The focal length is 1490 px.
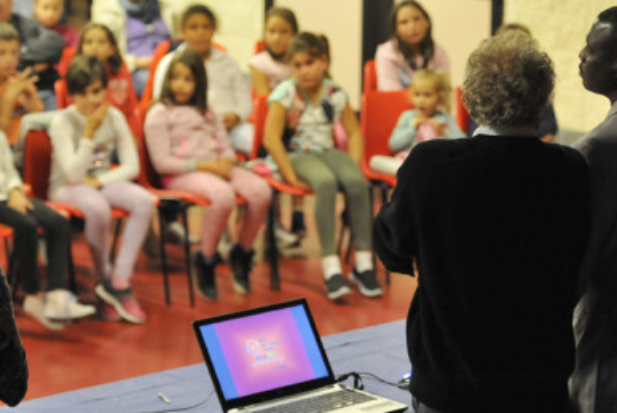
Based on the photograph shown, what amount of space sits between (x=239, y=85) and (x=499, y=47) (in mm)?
4376

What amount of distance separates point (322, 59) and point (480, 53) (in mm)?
3672

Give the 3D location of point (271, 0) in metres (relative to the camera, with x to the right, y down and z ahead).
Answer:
(-0.24, -1.33, 9.63)

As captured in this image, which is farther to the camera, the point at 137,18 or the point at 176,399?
the point at 137,18

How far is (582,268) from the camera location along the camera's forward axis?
2.87 m

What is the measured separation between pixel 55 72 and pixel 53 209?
1637 mm

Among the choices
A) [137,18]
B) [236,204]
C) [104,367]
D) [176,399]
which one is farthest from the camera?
[137,18]

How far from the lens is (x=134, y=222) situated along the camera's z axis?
19.6 ft

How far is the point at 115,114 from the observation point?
603 cm

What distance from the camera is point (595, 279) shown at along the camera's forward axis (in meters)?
2.94

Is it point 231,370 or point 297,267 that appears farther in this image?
point 297,267

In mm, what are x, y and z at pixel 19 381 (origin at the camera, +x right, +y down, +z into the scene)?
(-495, 301, 2554)

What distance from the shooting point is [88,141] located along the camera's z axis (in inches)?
231

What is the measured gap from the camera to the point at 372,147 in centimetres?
668

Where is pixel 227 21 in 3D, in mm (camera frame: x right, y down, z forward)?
(-538, -1224, 9842)

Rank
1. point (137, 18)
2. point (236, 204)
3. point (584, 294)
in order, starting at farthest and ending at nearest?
point (137, 18) > point (236, 204) > point (584, 294)

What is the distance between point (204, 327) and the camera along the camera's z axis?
348 centimetres

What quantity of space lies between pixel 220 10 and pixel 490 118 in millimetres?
7252

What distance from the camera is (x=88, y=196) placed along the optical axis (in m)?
5.87

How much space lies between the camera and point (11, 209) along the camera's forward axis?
5679 mm

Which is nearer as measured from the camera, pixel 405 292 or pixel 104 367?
pixel 104 367

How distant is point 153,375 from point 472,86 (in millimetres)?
1320

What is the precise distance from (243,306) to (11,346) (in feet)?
11.6
